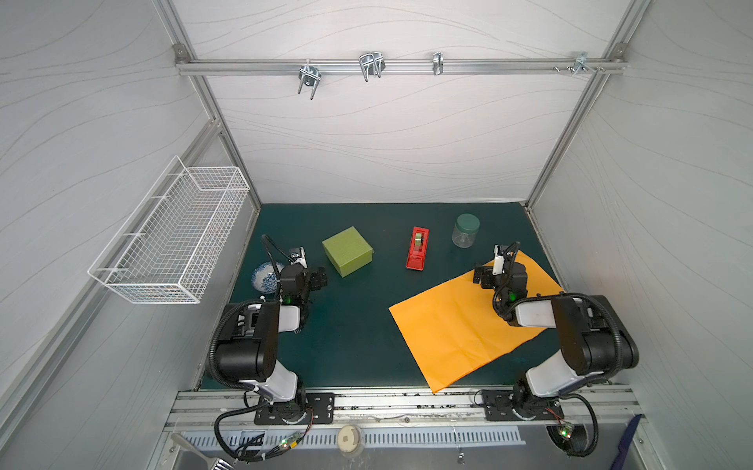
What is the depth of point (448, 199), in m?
1.263
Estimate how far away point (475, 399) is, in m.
0.752
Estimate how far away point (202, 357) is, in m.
0.881
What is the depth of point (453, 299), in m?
0.970
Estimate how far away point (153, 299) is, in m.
0.590
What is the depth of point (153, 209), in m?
0.670
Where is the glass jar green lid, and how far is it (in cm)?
(465, 227), 103.5 cm
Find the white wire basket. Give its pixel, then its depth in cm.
(166, 250), 69.6 cm
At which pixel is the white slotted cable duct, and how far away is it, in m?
(188, 438), 0.709 m
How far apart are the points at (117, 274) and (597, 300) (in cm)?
92.1
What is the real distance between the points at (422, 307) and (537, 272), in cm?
43.6
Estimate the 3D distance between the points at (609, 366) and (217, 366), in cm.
62.6
